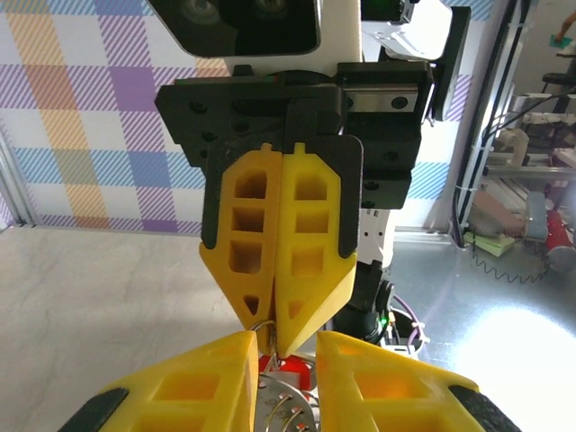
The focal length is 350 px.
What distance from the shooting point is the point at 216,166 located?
0.390 feet

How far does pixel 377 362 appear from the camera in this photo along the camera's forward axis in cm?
7.3

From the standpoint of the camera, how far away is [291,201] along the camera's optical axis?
0.370ft

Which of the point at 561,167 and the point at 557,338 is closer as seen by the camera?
the point at 557,338

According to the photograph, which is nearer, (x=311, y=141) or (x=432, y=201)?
(x=311, y=141)

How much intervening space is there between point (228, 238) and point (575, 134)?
1359 mm

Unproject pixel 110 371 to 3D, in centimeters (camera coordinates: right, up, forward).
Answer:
(-24.3, -21.7, 49.3)

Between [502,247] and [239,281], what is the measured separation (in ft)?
2.55

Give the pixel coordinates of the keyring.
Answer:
[286, 407]

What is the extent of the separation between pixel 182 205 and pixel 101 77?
1.035 ft

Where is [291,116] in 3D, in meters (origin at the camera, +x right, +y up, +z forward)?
(0.003, 0.034, 0.120)

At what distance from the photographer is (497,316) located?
592 mm

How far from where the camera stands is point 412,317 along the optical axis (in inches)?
22.72

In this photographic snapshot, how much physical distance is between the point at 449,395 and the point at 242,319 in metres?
0.06

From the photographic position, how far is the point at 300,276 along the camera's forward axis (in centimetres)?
10.9

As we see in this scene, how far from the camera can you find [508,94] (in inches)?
24.92

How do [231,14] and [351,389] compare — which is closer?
[351,389]

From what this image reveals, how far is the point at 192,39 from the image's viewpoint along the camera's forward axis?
103mm
